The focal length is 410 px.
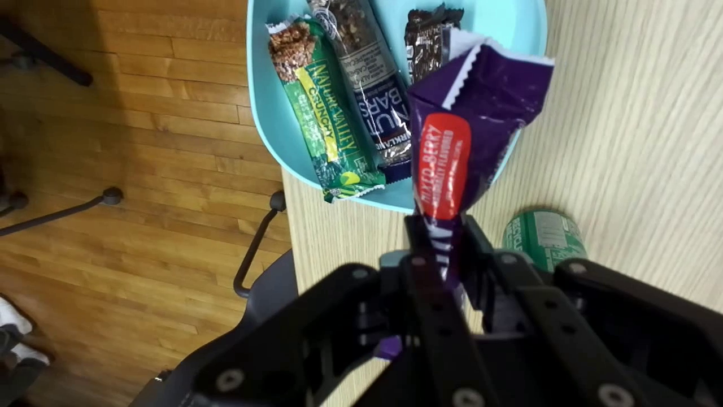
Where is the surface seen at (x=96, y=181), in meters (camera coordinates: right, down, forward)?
(-1.075, -0.088, 1.667)

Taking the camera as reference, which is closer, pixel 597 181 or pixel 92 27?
pixel 597 181

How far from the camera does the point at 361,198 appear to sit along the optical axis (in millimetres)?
317

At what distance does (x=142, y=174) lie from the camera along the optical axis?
156.5cm

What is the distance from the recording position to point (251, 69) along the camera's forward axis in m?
0.29

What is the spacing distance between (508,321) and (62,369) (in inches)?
133.72

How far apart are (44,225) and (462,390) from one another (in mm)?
2399

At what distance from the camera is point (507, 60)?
5.10 inches

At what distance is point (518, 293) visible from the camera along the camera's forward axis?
0.335 feet

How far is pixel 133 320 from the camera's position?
2.09 meters

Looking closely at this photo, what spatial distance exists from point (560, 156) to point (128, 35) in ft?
4.64

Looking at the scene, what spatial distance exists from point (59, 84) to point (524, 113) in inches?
71.37

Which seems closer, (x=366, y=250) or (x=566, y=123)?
(x=566, y=123)

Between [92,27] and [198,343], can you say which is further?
[198,343]

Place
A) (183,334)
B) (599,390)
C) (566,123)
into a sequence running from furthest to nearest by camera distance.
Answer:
(183,334)
(566,123)
(599,390)

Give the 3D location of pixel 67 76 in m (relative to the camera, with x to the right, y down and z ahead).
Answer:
(-0.983, -0.423, 1.375)

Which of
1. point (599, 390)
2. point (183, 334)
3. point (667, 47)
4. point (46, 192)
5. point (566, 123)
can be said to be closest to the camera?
point (599, 390)

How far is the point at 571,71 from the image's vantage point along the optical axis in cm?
26.2

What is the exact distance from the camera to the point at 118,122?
1.48 meters

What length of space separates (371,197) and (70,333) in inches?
109.32

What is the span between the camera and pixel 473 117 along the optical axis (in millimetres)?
130

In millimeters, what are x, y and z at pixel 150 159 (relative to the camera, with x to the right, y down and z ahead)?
(-782, -161, 1518)

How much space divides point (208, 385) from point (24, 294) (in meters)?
2.99
